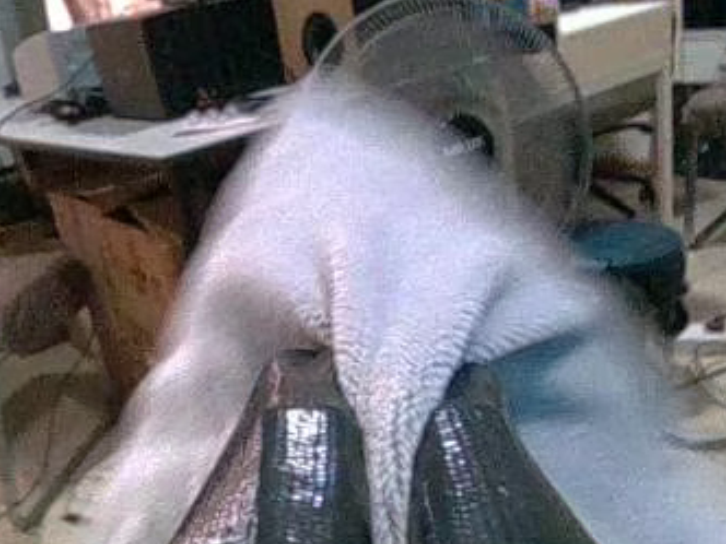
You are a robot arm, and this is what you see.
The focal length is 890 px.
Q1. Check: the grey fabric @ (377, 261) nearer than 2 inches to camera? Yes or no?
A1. no

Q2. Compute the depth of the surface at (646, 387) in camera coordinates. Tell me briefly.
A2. Estimated at 4.7 inches.

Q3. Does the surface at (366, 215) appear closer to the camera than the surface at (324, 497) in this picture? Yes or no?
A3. no

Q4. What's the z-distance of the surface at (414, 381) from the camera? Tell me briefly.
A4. Depth: 3.1 inches.

